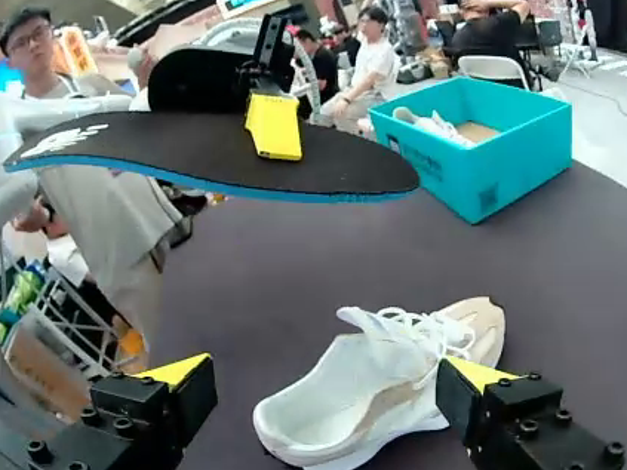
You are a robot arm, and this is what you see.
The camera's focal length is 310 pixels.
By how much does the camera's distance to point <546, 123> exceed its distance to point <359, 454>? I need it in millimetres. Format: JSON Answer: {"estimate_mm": 148}
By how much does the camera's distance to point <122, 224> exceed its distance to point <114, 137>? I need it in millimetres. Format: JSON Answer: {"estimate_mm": 709}
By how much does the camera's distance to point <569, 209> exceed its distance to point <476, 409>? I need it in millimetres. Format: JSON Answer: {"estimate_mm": 330}
